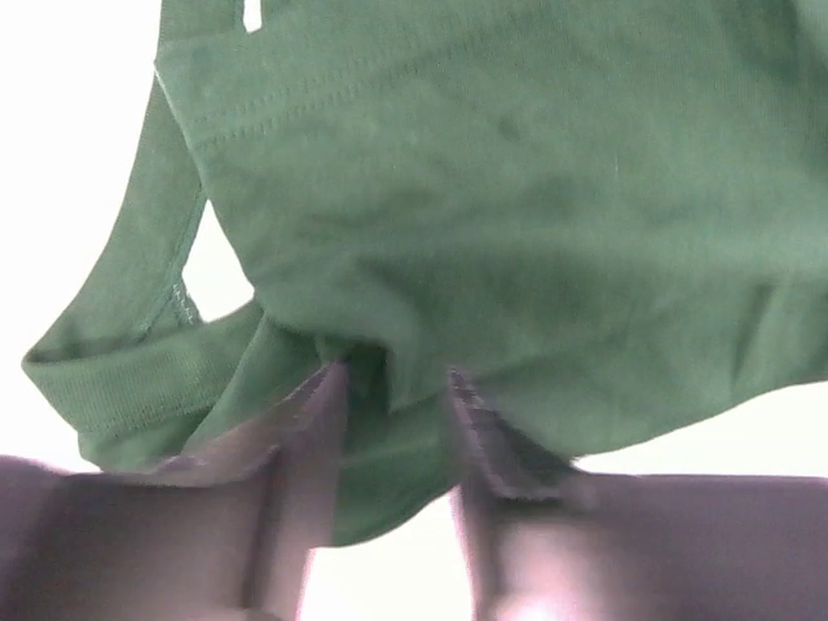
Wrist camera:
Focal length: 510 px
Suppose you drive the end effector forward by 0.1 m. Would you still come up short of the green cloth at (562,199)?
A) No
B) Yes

A)

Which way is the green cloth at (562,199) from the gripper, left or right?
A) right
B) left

A)

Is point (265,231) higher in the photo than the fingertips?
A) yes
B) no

A)

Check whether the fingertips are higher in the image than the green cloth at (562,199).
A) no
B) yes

A)

